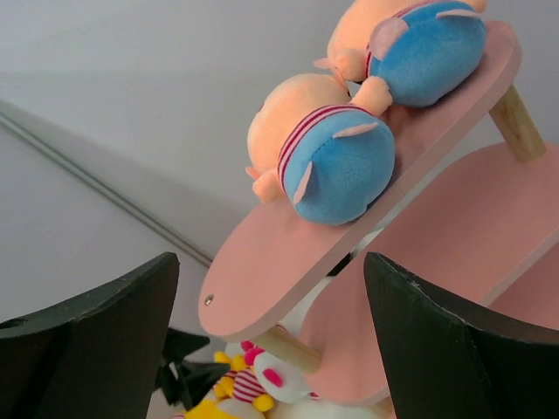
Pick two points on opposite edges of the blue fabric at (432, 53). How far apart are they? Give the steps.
Actual span ≈ 6.0 cm
Edge pixels: (409, 28), (460, 84)
Apparent span = √((460 − 409)² + (84 − 28)²) = 76 px
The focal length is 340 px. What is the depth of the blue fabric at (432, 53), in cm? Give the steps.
Distance = focal length × actual span ÷ apparent span = 340 × 6.0 ÷ 76 = 26.8 cm
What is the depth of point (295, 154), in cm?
25.2
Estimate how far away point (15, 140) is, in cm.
83.2
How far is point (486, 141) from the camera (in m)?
0.604
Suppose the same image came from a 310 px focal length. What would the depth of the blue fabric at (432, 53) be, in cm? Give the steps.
Distance = focal length × actual span ÷ apparent span = 310 × 6.0 ÷ 76 = 24.5 cm
